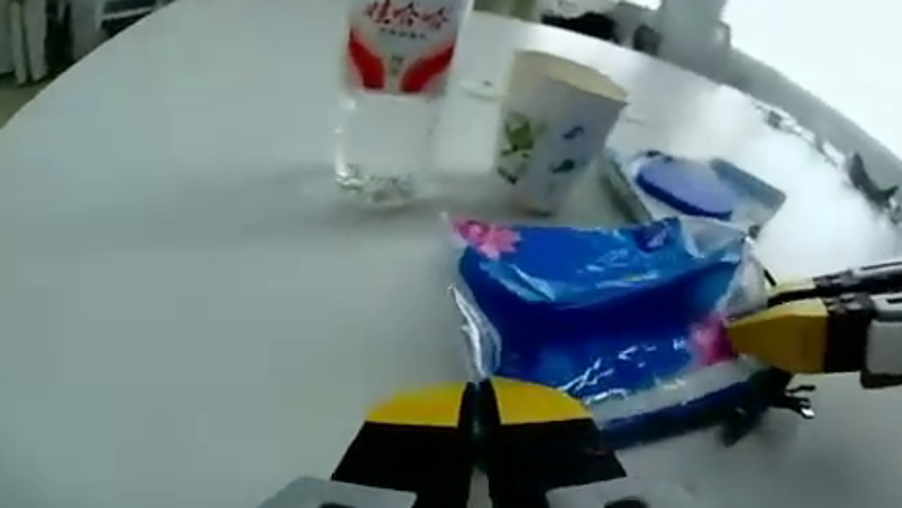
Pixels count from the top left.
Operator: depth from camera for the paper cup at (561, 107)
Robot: The paper cup at (561, 107) sits about 19.8 cm away.
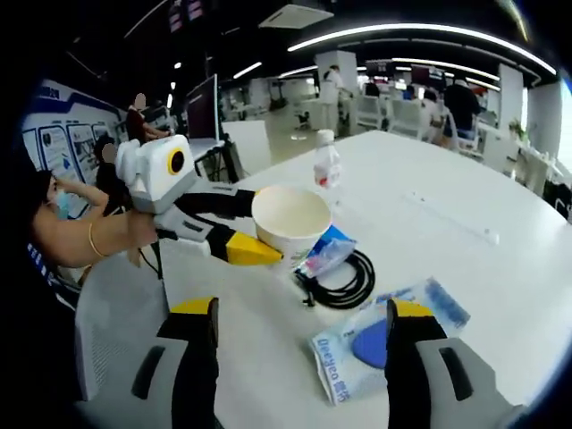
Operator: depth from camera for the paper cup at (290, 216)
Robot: The paper cup at (290, 216) sits about 18.0 cm away.
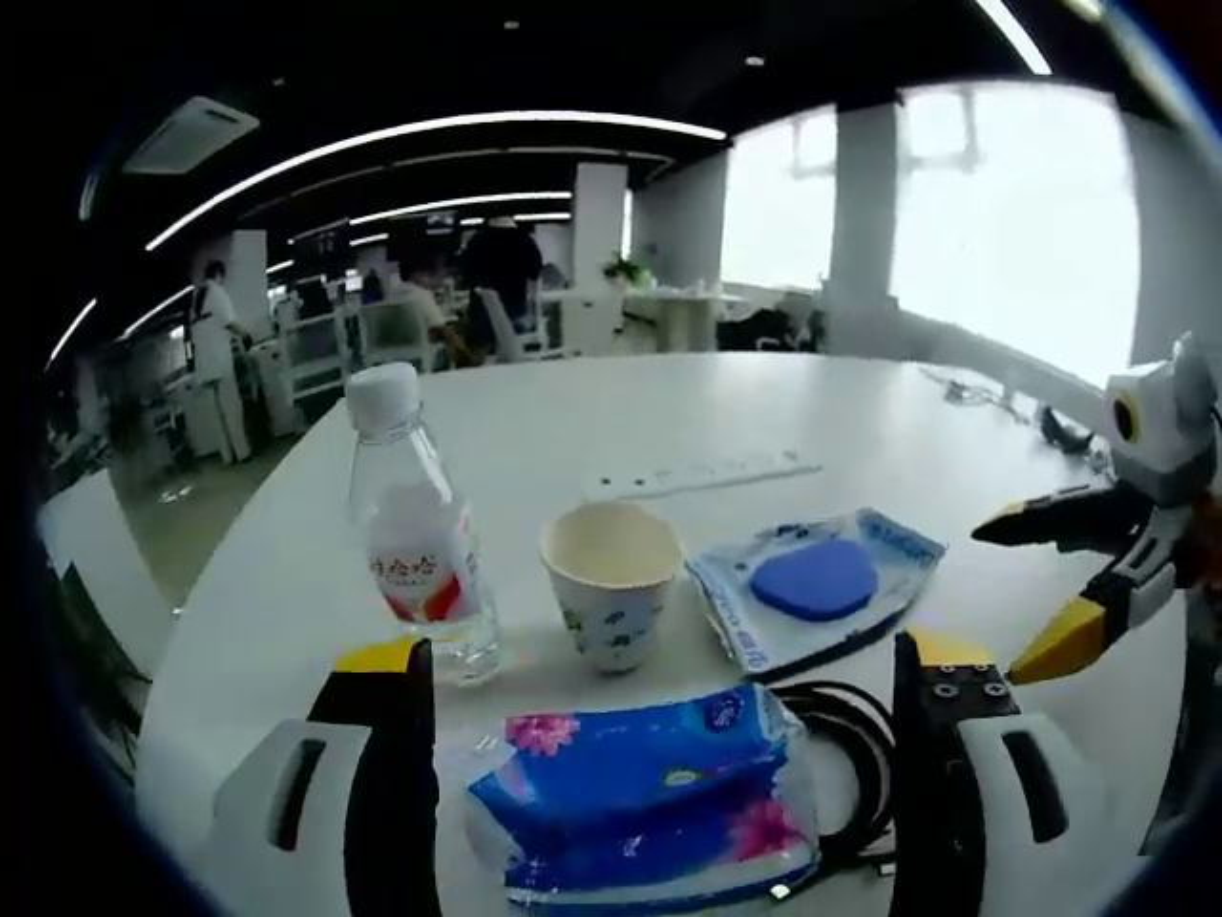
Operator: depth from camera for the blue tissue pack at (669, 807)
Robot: The blue tissue pack at (669, 807) sits about 11.9 cm away.
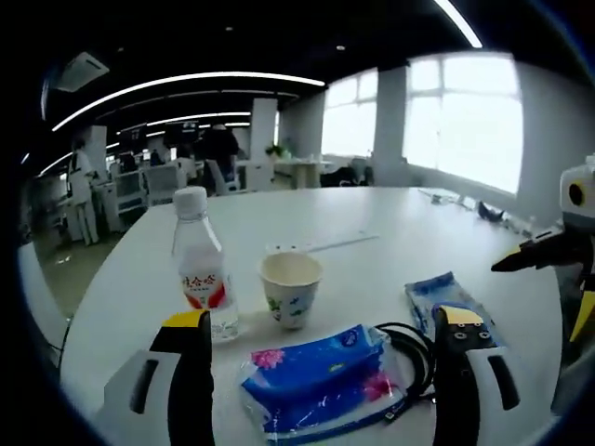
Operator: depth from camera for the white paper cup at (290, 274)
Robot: The white paper cup at (290, 274) sits about 24.6 cm away.
